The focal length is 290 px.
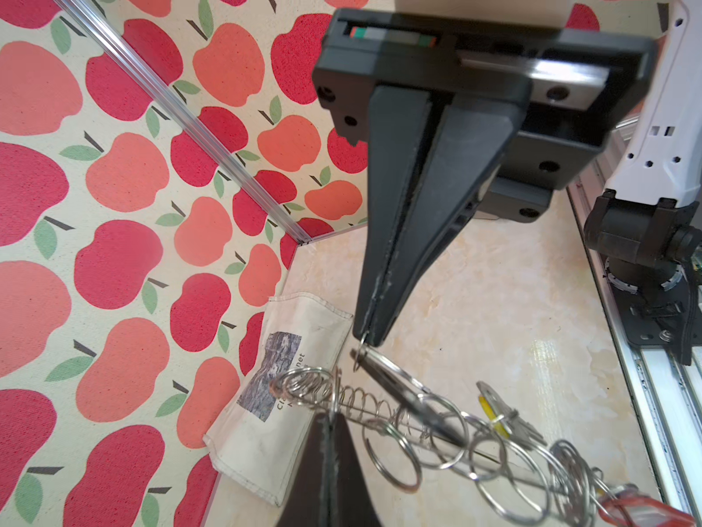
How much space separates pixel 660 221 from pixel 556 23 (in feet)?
1.138

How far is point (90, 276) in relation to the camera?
543 millimetres

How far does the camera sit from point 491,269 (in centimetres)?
56.3

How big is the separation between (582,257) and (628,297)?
0.084m

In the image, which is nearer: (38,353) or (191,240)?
(38,353)

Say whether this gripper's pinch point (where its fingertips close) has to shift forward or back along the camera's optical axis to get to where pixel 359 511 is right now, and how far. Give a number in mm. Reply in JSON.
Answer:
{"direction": "back", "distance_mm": 35}

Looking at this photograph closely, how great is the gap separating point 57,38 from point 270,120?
1.451 feet

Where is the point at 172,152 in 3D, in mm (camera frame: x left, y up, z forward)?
(460, 266, 715)

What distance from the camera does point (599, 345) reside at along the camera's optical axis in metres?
0.421

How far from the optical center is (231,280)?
0.798 meters

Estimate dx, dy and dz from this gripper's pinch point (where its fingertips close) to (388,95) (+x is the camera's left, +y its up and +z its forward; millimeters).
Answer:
(-20, 100, 0)

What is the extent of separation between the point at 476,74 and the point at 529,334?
18.52 inches

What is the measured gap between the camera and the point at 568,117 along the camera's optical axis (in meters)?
0.102

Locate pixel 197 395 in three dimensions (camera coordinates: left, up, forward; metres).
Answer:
(0.364, -0.289, 0.669)

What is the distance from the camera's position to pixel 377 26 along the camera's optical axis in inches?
4.03

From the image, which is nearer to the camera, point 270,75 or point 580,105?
point 580,105

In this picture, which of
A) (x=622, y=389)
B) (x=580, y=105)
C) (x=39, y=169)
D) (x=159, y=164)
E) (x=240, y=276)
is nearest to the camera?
(x=580, y=105)

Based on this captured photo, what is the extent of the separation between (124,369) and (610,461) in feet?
2.537

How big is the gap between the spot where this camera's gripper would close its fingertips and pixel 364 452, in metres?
0.480

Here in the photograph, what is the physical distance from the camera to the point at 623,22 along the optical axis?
483mm

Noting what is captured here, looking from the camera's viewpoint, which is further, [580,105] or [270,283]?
[270,283]

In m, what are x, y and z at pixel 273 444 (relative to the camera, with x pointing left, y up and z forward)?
(0.146, -0.312, 0.541)

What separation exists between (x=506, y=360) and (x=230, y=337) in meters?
0.632

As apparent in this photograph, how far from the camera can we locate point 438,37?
3.79 inches

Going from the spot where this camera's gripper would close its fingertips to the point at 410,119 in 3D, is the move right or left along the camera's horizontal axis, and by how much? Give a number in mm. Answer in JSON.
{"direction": "right", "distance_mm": 26}

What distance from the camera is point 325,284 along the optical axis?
80.0 centimetres

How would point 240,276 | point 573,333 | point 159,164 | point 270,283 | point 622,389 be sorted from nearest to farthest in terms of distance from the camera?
1. point 622,389
2. point 573,333
3. point 159,164
4. point 240,276
5. point 270,283
